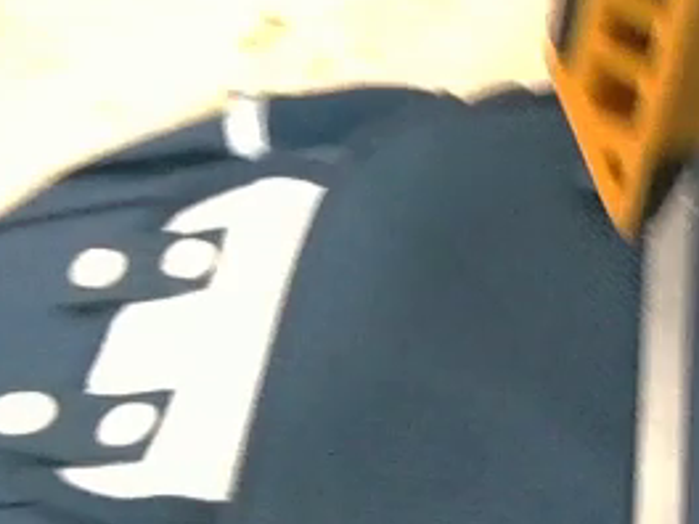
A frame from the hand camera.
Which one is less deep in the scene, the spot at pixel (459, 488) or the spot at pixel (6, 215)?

The spot at pixel (459, 488), I think.

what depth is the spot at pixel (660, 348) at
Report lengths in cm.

About 22.2 cm.

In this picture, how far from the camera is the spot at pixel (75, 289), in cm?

35.5 cm, roughly.

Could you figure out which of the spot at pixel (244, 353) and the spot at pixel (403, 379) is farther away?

The spot at pixel (244, 353) is deeper.

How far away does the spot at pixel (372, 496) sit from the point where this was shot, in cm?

Roughly 23.2 cm.

